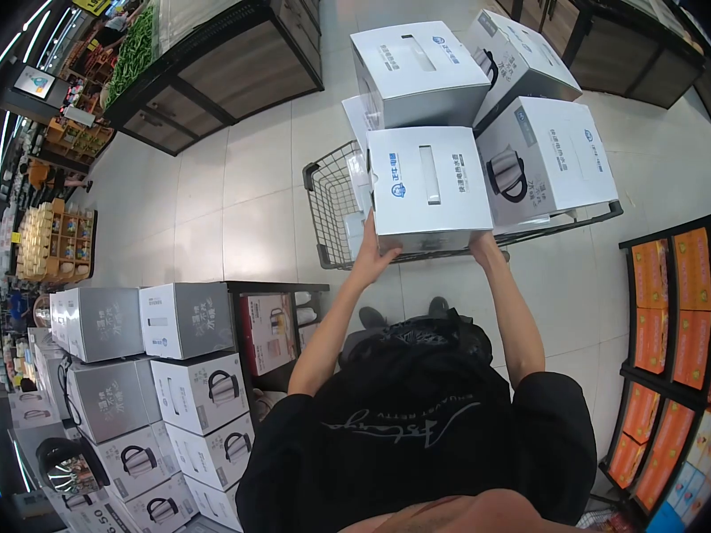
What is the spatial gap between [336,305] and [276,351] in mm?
547

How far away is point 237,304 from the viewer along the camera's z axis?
0.773m

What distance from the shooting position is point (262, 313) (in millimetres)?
913

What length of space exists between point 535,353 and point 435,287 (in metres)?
1.125

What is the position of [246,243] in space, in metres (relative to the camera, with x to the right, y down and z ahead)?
(-0.777, -0.162, 1.844)

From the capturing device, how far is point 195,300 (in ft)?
2.008

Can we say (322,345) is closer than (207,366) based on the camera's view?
Yes

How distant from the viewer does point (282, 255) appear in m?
1.734

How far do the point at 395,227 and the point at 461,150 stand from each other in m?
0.178

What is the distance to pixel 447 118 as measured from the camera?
418 mm

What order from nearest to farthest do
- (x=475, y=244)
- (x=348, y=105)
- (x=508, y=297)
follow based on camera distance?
(x=508, y=297), (x=475, y=244), (x=348, y=105)

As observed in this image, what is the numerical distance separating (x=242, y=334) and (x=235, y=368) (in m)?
0.120

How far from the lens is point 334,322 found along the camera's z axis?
505mm

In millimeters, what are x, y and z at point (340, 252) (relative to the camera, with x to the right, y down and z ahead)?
(-56, -51, 990)

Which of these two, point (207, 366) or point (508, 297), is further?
point (207, 366)

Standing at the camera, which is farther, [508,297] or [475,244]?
[475,244]

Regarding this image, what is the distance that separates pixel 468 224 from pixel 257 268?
162.7 cm

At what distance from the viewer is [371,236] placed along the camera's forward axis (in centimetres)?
55.1

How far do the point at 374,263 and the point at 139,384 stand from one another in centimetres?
72.6

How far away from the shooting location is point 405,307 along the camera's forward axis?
1.479m

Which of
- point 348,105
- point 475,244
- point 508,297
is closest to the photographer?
point 508,297

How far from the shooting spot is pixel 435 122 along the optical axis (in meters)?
0.422

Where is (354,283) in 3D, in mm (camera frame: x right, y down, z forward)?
(-3, 34, 537)
